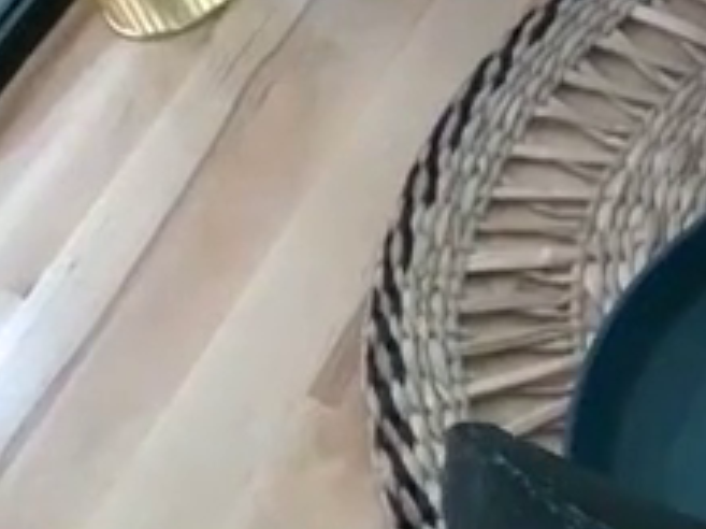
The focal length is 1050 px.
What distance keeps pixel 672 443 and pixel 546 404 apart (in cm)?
4.0

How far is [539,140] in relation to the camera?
0.38 meters

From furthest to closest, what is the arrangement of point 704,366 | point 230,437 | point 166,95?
1. point 166,95
2. point 230,437
3. point 704,366

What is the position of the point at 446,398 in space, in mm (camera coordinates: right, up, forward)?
(27, -41, 333)

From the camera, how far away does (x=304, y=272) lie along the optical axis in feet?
1.25

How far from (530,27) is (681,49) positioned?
5.2 centimetres

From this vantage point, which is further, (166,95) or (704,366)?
(166,95)

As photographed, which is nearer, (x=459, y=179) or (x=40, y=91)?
(x=459, y=179)

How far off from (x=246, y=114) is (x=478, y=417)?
0.17 m

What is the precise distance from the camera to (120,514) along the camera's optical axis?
1.130 feet

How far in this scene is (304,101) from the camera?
0.43m

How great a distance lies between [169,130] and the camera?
1.446 ft

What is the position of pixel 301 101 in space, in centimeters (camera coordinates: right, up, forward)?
(-2.2, 6.5, 42.9)

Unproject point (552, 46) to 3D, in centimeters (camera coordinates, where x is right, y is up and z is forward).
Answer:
(6.9, 7.8, 40.2)

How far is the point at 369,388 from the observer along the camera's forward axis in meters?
0.34

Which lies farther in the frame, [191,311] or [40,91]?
[40,91]

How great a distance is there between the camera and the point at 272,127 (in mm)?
425

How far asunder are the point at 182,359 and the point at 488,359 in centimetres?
10.7

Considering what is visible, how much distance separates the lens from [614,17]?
0.40 metres

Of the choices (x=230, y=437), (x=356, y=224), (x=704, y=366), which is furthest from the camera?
(x=356, y=224)

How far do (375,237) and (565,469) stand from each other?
0.28 m

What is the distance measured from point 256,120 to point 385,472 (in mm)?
169

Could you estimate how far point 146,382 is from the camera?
37.2 cm
